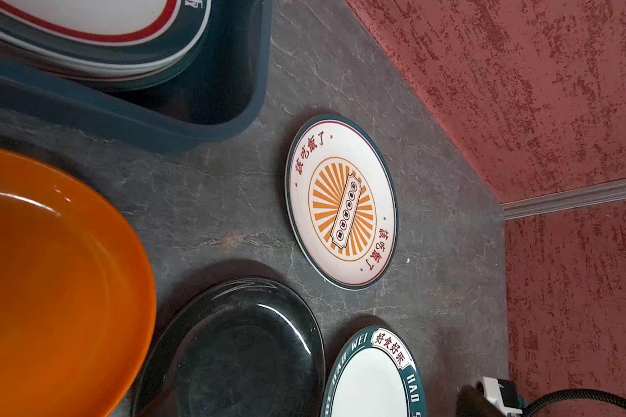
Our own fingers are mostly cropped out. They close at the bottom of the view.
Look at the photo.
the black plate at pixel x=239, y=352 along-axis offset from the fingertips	0.10 m.
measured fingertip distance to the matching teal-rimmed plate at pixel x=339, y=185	0.25 m.
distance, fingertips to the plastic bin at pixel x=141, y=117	0.14 m.
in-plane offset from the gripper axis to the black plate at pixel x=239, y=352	Left: 0.06 m, then down: 0.08 m.
